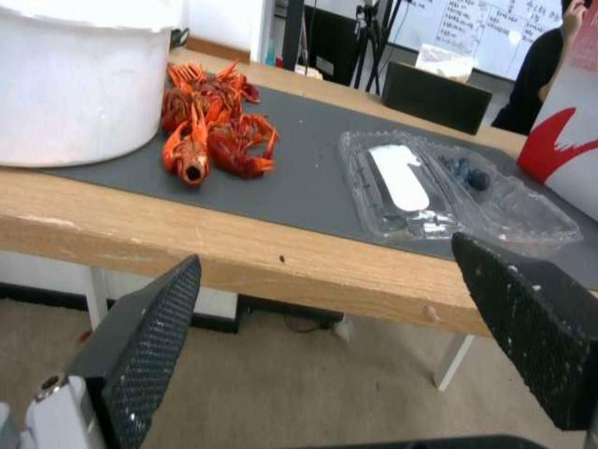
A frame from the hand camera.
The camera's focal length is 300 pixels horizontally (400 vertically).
Can you see whether point <109, 25> or point <111, 365> is farther from the camera?
point <109, 25>
So how far away from us is point <137, 189> in this picture?
24.4 centimeters
Give me the depth of point <484, 305>.
9.9 centimeters
Which is at less depth: point <243, 372> or point <78, 369>?
point <78, 369>
Not the pixel distance, the real one: how far is point <111, 365> from point <137, 189>?
20.3 centimeters
Camera distance of point <364, 108>?
66.1 centimeters
Length of the straight line joining point <109, 25> and point <484, 305>?
25.4 centimeters
